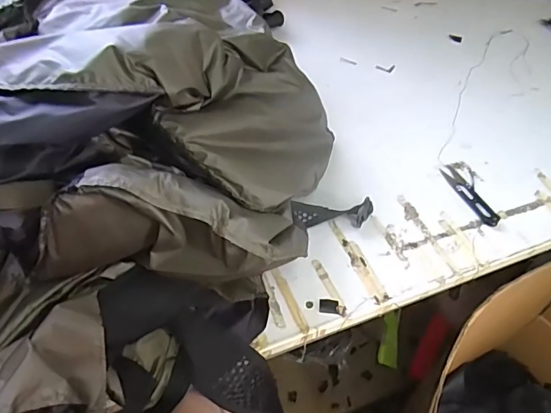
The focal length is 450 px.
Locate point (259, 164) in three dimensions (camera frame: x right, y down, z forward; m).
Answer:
(-0.015, -0.042, 0.444)

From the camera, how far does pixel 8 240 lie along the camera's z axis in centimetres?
37.4

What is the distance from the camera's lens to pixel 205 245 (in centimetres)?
39.5

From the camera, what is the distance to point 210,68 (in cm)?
43.1

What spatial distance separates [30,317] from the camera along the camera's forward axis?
1.292 feet

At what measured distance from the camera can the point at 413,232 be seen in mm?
538

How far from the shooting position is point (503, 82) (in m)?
0.730

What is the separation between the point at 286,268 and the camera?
49.7cm

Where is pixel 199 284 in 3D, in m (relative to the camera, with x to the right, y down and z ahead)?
(-0.074, 0.075, 0.439)

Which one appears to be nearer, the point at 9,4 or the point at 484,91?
the point at 9,4

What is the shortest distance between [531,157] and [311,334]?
1.350 feet

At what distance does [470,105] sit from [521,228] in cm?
23.0

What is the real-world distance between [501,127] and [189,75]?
1.590 ft

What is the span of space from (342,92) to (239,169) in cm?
33.0

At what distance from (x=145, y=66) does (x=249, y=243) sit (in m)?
0.169

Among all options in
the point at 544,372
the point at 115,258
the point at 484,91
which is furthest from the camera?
the point at 544,372

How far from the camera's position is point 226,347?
0.432 m

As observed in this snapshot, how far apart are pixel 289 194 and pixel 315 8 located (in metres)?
0.537

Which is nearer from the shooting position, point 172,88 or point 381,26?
point 172,88

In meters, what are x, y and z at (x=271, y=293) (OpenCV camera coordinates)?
(-0.004, 0.092, 0.480)

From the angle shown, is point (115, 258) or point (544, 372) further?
point (544, 372)

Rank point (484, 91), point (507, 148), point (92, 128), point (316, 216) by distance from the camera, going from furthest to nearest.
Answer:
point (484, 91), point (507, 148), point (316, 216), point (92, 128)

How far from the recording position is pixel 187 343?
42.5cm
